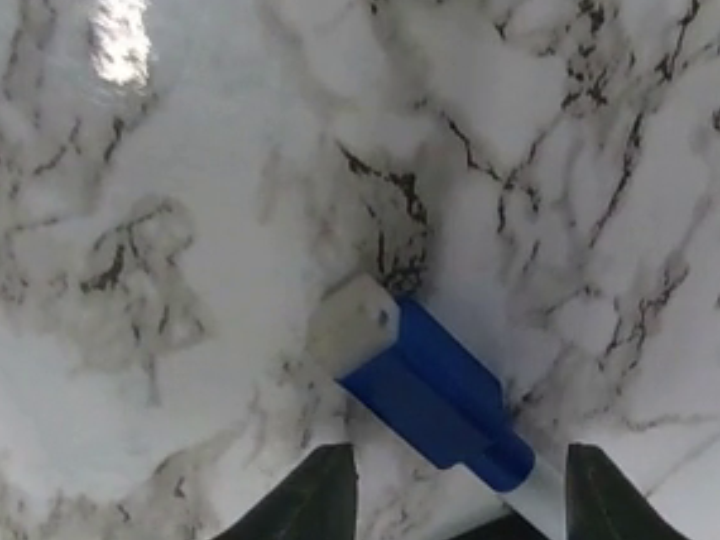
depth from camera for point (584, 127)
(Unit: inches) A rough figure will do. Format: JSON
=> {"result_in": 5}
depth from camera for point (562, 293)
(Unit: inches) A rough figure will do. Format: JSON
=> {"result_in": 6}
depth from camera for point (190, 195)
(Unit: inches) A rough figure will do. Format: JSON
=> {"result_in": 5}
